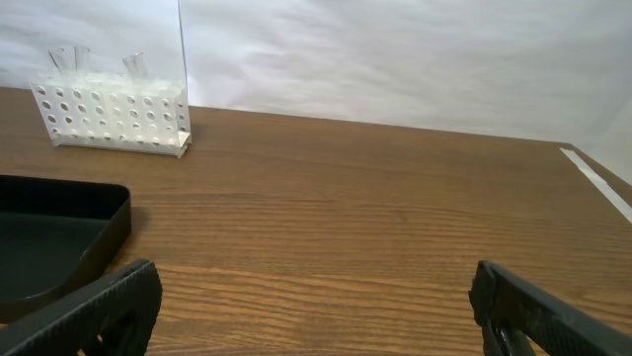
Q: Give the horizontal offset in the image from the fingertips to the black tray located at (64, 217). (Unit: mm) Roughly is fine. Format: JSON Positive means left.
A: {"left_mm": 265}
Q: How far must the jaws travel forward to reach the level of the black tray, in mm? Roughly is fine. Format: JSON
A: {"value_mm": 199}
